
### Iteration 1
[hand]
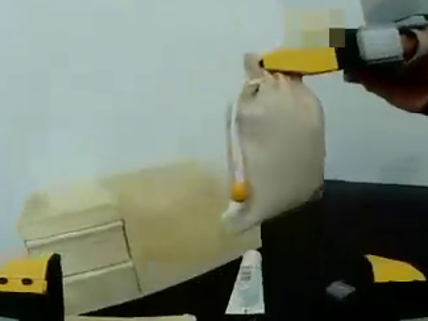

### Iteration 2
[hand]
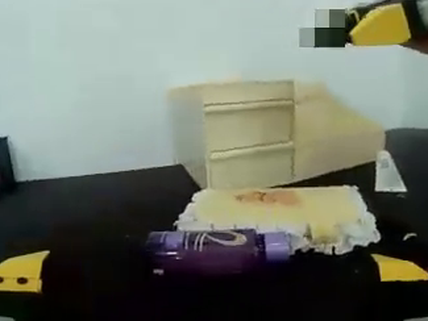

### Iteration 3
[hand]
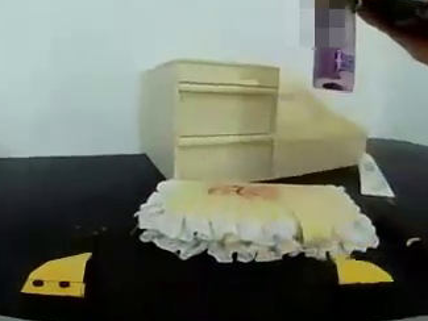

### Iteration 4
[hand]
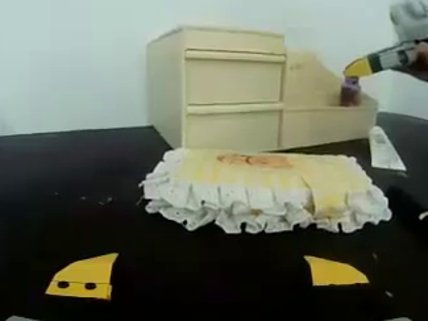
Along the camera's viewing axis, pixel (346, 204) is 180 millimeters out.
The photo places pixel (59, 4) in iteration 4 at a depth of 363 millimeters.
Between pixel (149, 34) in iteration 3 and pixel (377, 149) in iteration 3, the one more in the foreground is pixel (149, 34) in iteration 3.
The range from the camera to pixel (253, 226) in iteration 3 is 190 millimeters.
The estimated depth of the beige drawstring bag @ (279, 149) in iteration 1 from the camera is 165 millimeters.
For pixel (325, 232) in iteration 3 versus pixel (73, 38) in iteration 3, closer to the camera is pixel (325, 232) in iteration 3.
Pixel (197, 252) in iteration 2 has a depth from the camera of 195 millimeters.
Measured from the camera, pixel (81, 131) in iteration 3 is 446 millimeters away.
